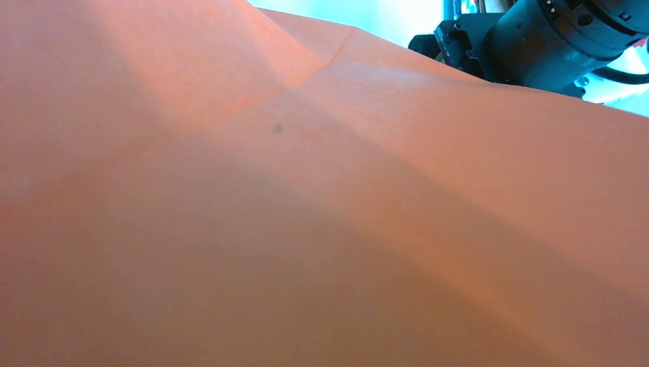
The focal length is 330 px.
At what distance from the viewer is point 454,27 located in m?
0.204

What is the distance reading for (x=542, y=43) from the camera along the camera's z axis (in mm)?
172

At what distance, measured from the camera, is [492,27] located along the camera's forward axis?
0.201 metres

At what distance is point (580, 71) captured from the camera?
0.176 meters

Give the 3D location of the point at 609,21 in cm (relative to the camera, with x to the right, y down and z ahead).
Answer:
(13.1, -7.3, 15.0)

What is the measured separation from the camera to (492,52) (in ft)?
0.647

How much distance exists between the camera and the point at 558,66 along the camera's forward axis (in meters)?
0.175

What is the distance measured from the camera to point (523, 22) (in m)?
0.177

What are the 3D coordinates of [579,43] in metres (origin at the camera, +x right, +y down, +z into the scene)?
(0.127, -0.069, 0.161)

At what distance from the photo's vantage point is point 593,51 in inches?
6.39

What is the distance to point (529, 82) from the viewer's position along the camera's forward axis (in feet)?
0.624

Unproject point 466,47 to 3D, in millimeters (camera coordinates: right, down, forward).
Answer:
(89, -83, 202)

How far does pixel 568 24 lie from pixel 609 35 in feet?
0.058

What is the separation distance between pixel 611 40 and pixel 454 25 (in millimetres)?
80
